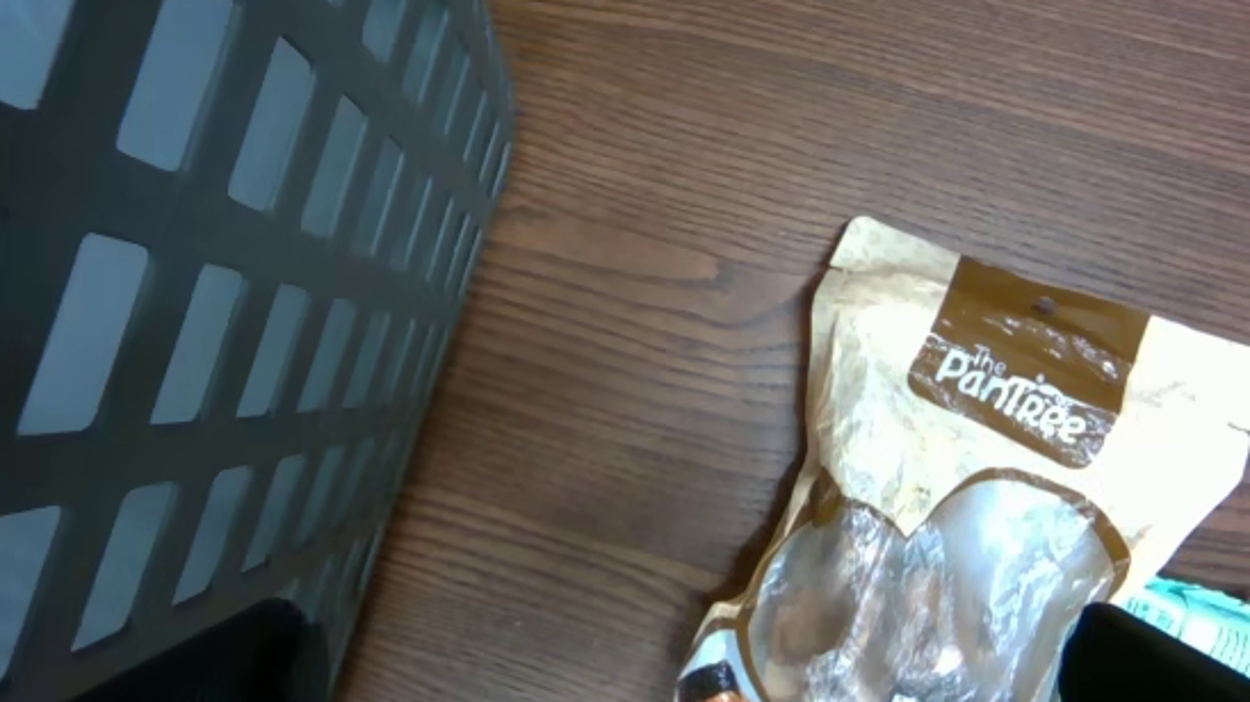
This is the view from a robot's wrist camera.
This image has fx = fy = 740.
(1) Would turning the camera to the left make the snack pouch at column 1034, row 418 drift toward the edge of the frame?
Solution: yes
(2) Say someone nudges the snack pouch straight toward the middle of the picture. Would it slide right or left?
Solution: left
